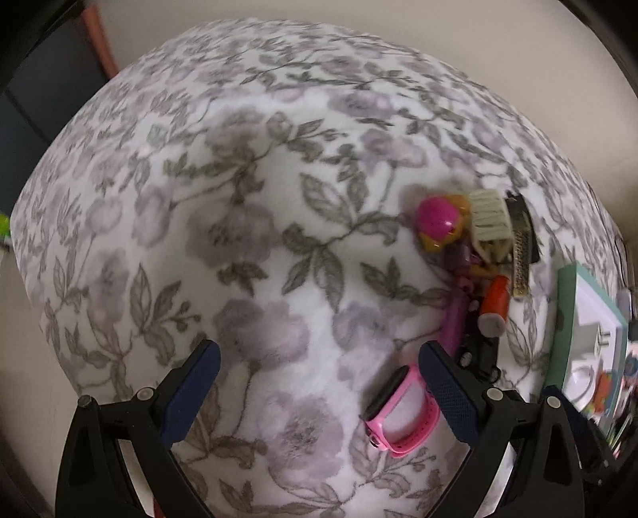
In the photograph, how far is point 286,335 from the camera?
155mm

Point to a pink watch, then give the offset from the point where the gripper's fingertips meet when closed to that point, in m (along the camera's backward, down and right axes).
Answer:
(403, 411), offset (-0.014, 0.061, 0.060)

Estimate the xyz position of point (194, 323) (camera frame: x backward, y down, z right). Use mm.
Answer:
(-153, 34, -86)

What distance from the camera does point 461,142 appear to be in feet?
0.69

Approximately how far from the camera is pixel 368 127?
0.20 meters

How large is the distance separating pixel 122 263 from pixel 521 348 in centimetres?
36.0

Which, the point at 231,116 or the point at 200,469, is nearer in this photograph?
the point at 200,469

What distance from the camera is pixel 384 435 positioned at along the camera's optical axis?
0.14 m

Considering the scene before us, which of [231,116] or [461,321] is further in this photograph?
[231,116]

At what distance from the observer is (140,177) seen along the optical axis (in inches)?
7.16

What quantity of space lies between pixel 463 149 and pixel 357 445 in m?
0.29

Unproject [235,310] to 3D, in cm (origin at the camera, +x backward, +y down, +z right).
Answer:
(-15.7, 2.4, -5.5)

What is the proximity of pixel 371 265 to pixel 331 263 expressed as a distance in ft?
0.10

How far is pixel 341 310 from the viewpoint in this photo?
0.528ft

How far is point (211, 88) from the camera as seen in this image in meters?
0.22

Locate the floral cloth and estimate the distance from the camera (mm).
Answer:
(259, 199), 179 mm

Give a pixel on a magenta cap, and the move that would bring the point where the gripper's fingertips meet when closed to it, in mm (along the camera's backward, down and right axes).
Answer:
(437,219), offset (-19, -72, 81)

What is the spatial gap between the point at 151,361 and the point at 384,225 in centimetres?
20.5

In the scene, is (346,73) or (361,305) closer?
(361,305)

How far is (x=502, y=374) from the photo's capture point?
152 mm

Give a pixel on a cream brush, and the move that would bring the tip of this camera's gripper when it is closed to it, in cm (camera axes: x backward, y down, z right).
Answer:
(489, 219), offset (-0.7, -7.3, 12.0)
